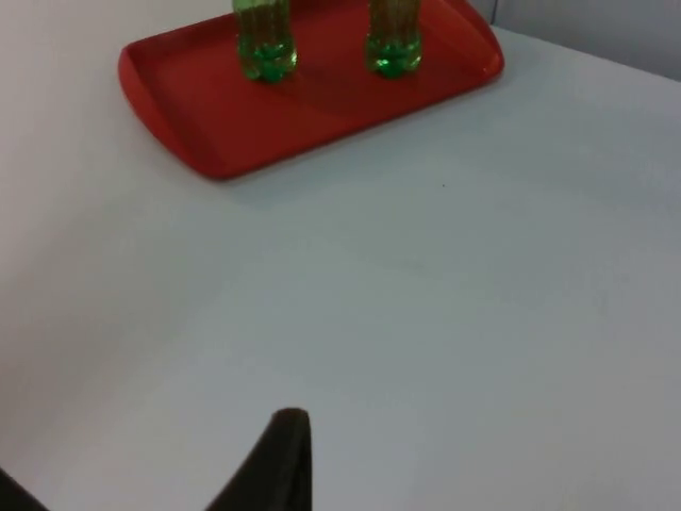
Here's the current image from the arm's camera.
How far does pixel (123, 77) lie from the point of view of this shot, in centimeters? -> 66.0 cm
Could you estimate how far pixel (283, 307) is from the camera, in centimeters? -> 49.1 cm
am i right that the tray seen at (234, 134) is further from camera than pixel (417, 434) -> yes
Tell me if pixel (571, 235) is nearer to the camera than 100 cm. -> yes
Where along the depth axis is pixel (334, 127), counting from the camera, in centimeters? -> 63.1 cm
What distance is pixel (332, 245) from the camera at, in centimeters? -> 53.2 cm
